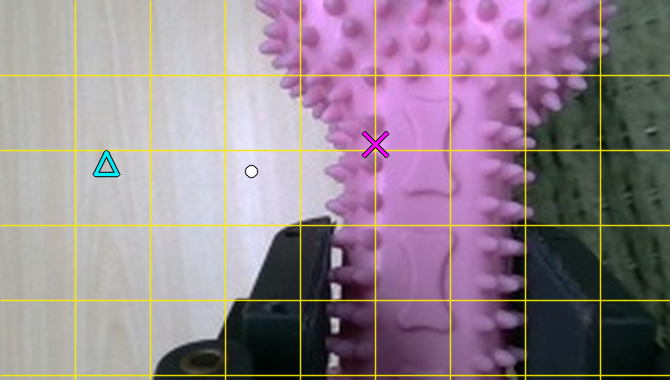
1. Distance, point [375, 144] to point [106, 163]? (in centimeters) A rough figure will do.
24
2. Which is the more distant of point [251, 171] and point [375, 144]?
point [251, 171]
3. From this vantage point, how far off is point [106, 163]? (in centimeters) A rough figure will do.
29
